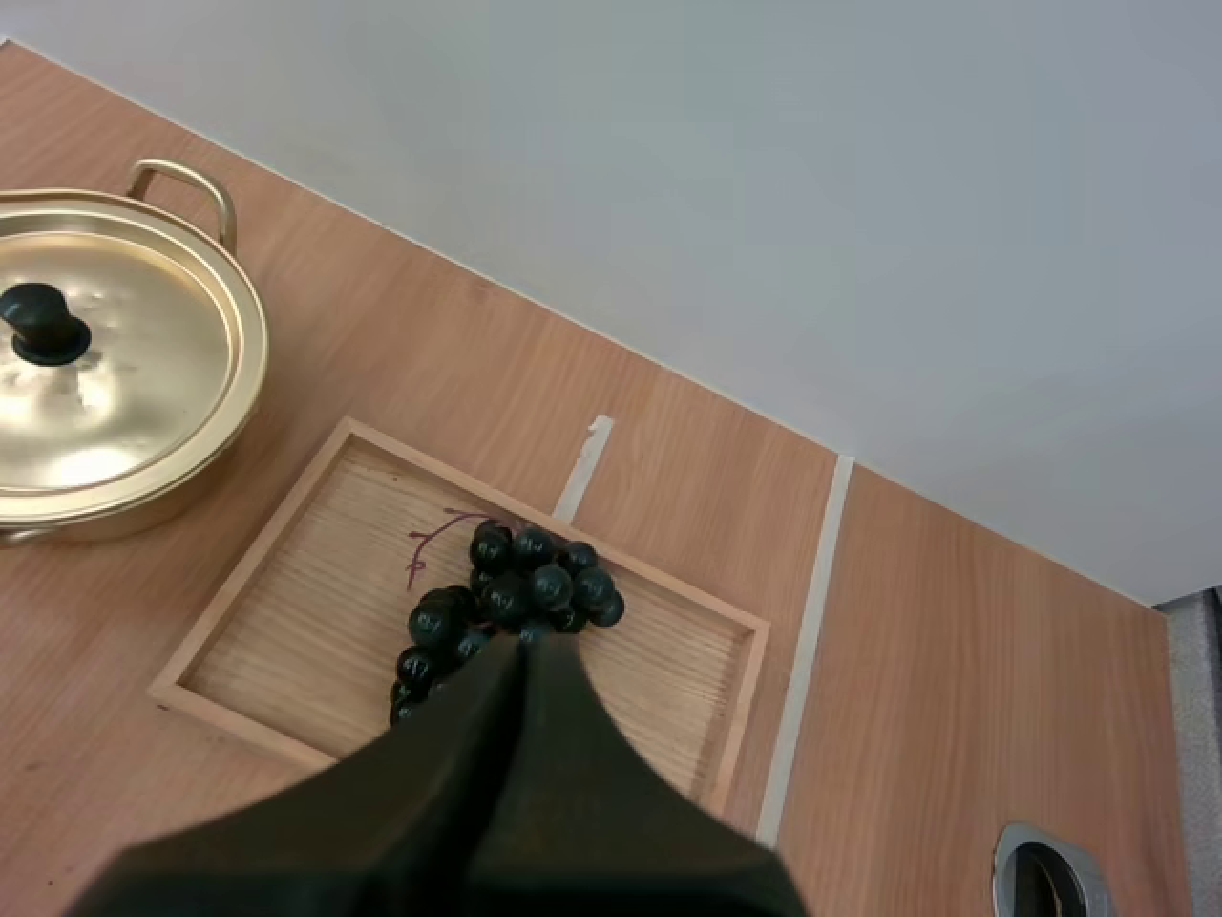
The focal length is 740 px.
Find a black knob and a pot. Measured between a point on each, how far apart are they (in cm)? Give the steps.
Black knob: pixel (48, 335), depth ≈ 30.0 cm
Pot: pixel (134, 358), depth ≈ 32.6 cm
Offset across the image ≈ 1.9 cm
Depth offset = 32.6 − 30.0 = 2.6 cm
Total distance = √(offset across the image² + depth offset²) = √(1.9² + 2.6²) = 3.2 cm
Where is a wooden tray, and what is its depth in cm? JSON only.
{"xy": [287, 663], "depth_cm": 34.8}
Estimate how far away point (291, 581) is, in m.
0.365
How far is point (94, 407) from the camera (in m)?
0.310
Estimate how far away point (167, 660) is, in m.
0.341
